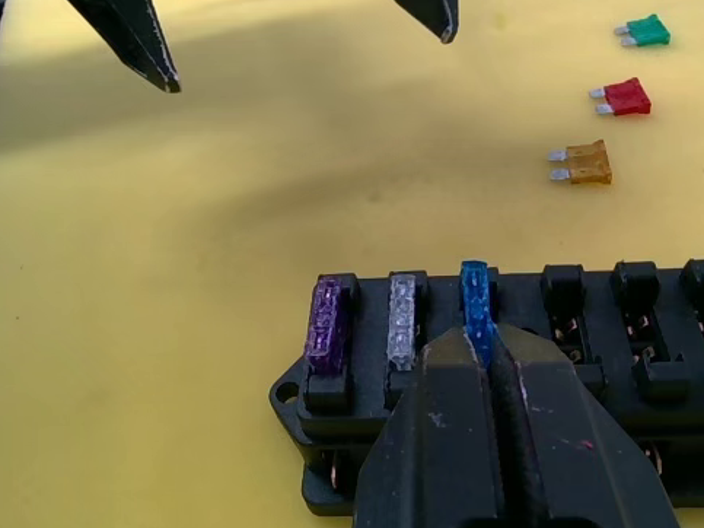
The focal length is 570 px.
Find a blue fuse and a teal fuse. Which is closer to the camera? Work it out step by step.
Blue fuse: at (475, 283), depth ≈ 11.7 cm
Teal fuse: at (640, 32), depth ≈ 23.5 cm
Comparison: 11.7 < 23.5
Answer: blue fuse
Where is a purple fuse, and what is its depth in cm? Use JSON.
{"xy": [327, 339], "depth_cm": 10.9}
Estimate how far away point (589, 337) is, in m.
0.119
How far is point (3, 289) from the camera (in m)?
0.166
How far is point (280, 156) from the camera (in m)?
0.198
